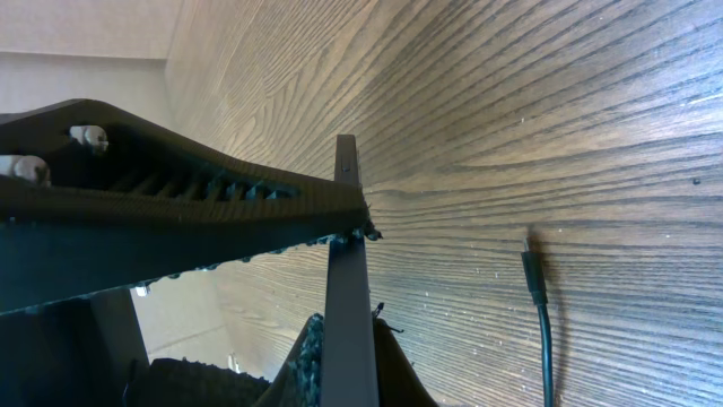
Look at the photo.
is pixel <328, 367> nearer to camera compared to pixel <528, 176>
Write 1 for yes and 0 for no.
1
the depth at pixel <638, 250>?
Roughly 15.1 cm
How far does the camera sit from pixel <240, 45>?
Roughly 43.9 cm
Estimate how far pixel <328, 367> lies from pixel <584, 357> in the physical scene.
Roughly 17.1 cm
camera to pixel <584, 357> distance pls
Roughly 17.9 cm
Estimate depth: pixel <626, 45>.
Roughly 14.0 cm
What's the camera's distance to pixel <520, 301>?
Roughly 20.2 cm
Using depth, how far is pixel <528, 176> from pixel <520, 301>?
Roughly 7.0 cm
